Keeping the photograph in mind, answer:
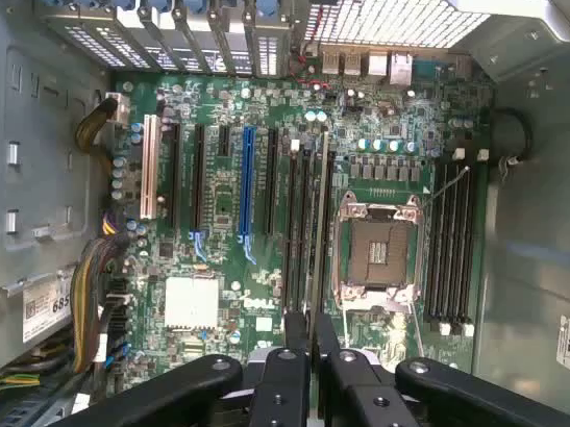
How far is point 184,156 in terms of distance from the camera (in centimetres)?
34.3

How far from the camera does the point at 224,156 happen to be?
344 millimetres

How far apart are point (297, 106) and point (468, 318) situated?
0.767 ft

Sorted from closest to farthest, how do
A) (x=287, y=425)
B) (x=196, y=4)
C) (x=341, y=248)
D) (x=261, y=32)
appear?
(x=287, y=425), (x=196, y=4), (x=261, y=32), (x=341, y=248)

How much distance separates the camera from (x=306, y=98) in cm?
34.6

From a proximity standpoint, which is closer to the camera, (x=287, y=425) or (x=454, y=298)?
(x=287, y=425)

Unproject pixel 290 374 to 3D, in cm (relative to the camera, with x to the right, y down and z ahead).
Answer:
(0.1, 3.9, 10.0)

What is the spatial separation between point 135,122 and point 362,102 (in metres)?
0.19

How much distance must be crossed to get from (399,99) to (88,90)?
251 mm

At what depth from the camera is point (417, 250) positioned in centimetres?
35.7

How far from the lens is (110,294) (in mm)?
341

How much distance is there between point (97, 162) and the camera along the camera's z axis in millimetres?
326

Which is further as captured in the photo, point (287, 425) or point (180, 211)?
point (180, 211)

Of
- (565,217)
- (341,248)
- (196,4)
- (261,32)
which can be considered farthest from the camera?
(341,248)

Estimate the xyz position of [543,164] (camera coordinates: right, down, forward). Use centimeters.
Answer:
(18.2, -3.5, 29.2)

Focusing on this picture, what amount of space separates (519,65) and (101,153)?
0.31 meters

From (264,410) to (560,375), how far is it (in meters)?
0.27

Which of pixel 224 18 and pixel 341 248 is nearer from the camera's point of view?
pixel 224 18

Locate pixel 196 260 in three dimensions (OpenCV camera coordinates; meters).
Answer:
(-0.076, 0.041, 0.349)

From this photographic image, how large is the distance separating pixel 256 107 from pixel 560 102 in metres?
0.22

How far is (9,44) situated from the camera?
0.21 metres

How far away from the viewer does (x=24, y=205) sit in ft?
0.77

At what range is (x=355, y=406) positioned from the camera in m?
0.09
